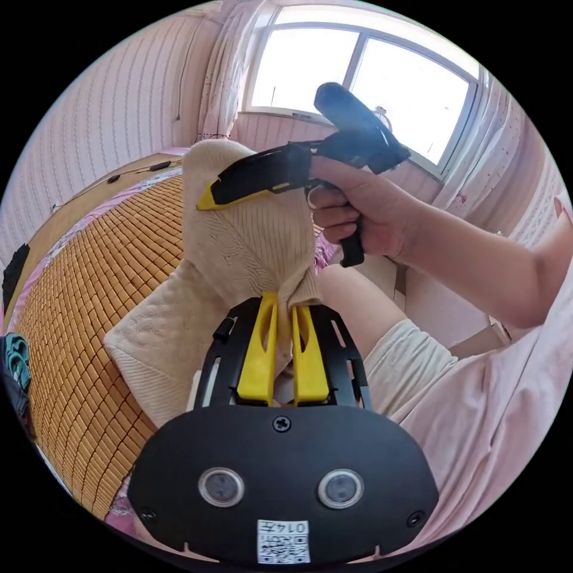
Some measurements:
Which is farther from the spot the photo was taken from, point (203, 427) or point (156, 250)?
point (156, 250)
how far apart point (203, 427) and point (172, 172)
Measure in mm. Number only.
1339
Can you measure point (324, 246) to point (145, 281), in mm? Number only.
560
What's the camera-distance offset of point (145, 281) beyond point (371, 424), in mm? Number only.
295
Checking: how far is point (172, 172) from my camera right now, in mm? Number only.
783
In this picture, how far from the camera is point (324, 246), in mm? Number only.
571
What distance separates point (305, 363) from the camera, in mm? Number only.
74
